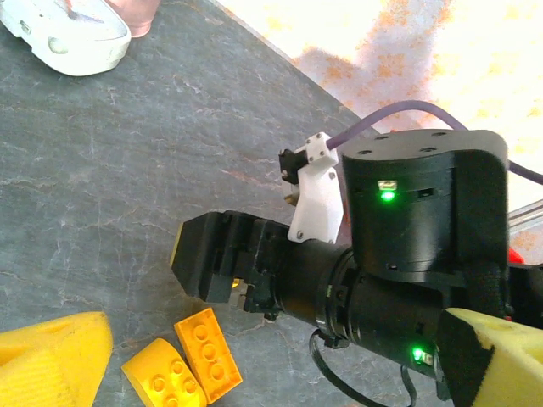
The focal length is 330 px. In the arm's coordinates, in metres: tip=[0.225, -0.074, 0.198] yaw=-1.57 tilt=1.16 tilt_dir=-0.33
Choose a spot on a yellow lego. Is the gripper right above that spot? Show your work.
Yellow lego: at (206, 349)
Going straight down, the gripper lands at: (102, 386)
Error right in the picture ≈ 0.068 m
Error up in the picture ≈ 0.029 m
Picture right, in the arm's axes = (cos(yaw), sin(yaw)) = (cos(-1.57), sin(-1.57)) = (0.001, -1.000)
Picture up, in the arm's axes = (-sin(yaw), cos(yaw)) = (1.000, 0.001)
Move = error right * picture right + error up * picture up = 0.068 * (0.001, -1.000) + 0.029 * (1.000, 0.001) = (0.029, -0.068) m
Target = tip + move = (0.225, -0.074) + (0.029, -0.068) = (0.254, -0.142) m
Length of the move = sqrt(0.029^2 + (-0.068)^2) = 0.074 m
Lined up (within 0.02 m)? 0.074 >= 0.02, so no
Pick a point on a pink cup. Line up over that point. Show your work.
Pink cup: at (138, 13)
Going straight down, the gripper lands at: (102, 386)
Error right in the picture ≈ -0.068 m, after correcting for the viewing angle (in raw pixels, the point is right of the landing spot)
Error up in the picture ≈ 0.356 m
Picture right, in the arm's axes = (cos(yaw), sin(yaw)) = (cos(-1.57), sin(-1.57)) = (0.001, -1.000)
Picture up, in the arm's axes = (-sin(yaw), cos(yaw)) = (1.000, 0.001)
Move = error right * picture right + error up * picture up = -0.068 * (0.001, -1.000) + 0.356 * (1.000, 0.001) = (0.356, 0.068) m
Target = tip + move = (0.225, -0.074) + (0.356, 0.068) = (0.581, -0.006) m
Length of the move = sqrt(0.356^2 + 0.068^2) = 0.362 m
Lined up already (within 0.02 m)? 0.362 >= 0.02, so no
